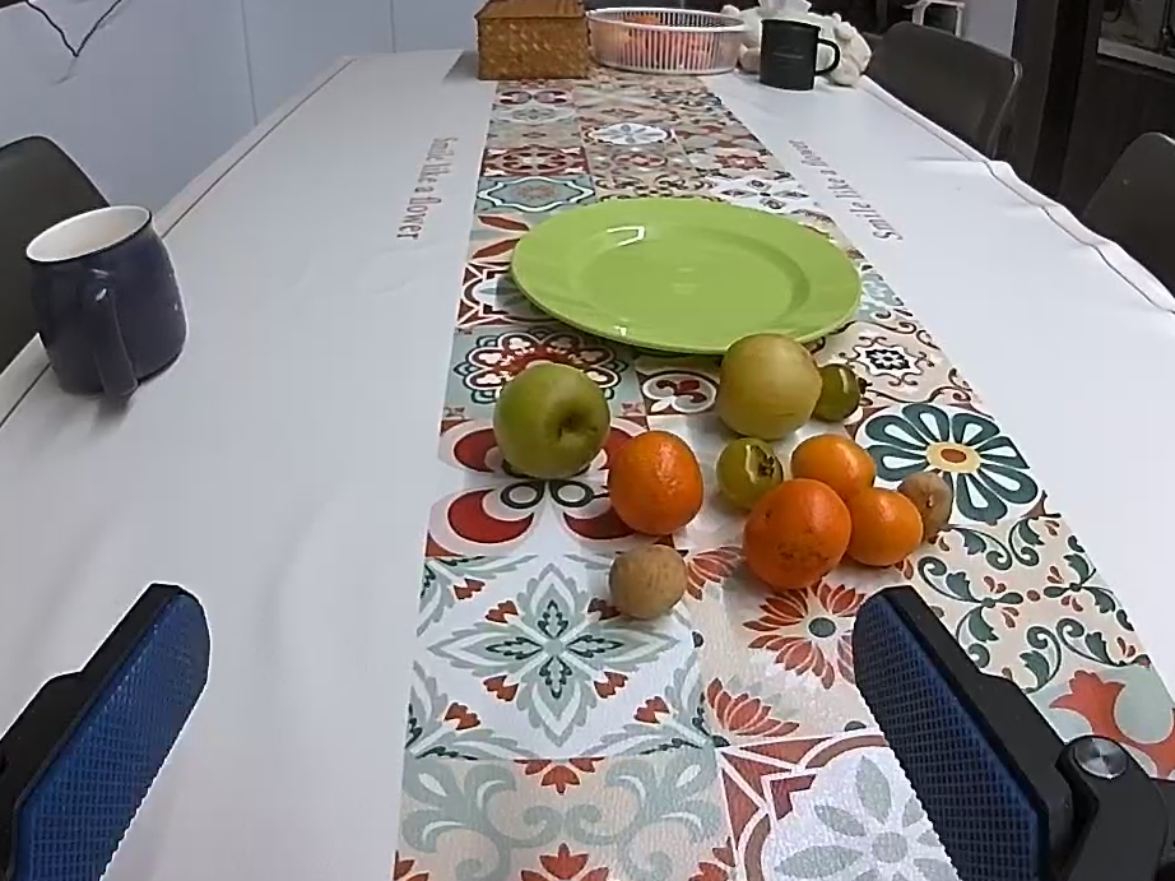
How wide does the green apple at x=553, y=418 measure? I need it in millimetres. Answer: 49 millimetres
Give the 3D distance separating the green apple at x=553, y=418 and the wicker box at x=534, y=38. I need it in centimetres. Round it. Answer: 86 centimetres
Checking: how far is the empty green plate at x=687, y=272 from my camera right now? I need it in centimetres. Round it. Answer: 50 centimetres
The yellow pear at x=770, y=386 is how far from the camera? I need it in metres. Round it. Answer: 0.33 metres
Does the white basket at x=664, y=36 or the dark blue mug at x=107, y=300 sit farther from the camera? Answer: the white basket
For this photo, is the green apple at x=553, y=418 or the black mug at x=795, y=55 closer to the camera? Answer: the green apple
